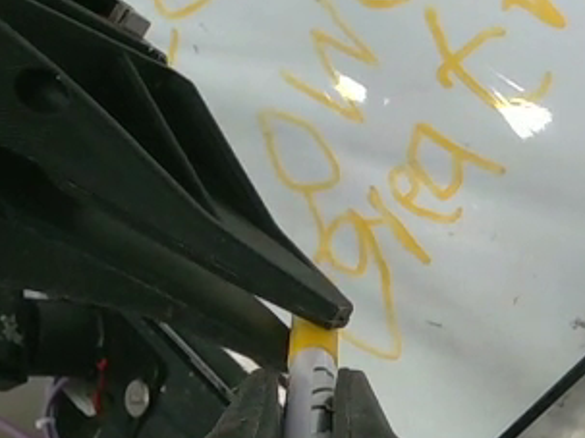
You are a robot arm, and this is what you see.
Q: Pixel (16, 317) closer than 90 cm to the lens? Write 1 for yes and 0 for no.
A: 1
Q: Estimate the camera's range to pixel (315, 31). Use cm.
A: 33.2 cm
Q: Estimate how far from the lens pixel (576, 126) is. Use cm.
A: 29.6 cm
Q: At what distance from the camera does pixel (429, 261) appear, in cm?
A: 33.2 cm
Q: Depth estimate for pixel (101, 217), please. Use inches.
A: 6.8 in
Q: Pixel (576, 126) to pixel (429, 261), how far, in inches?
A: 3.3 in
